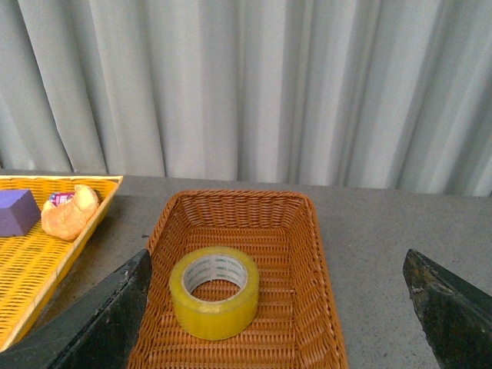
(1) Nearer to camera: the yellow basket located at (36, 260), or the brown basket located at (294, 332)?
Solution: brown basket
(2) Before I do anything, I need to know how wide the tape located at (212, 320) is. I need it in metres. Number only.
Solution: 0.100
